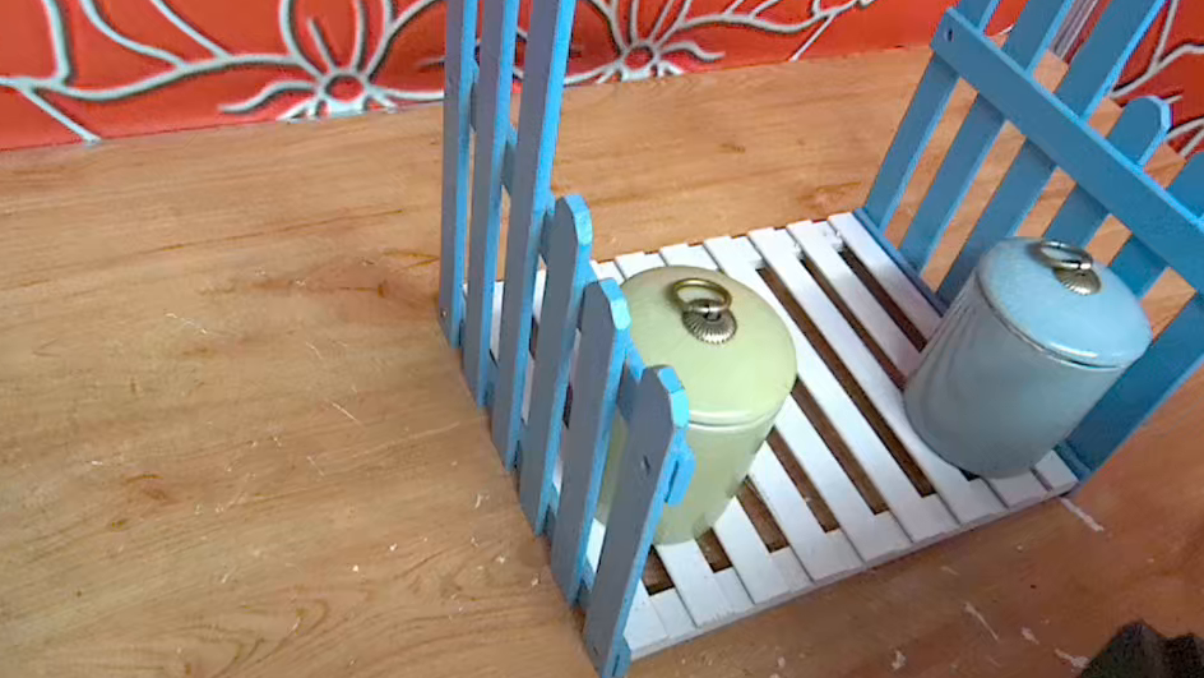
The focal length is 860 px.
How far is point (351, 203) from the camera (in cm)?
51.4
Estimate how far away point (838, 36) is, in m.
0.752
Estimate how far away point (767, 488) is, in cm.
41.9
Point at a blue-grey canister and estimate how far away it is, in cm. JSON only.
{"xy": [1040, 335], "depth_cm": 38.0}
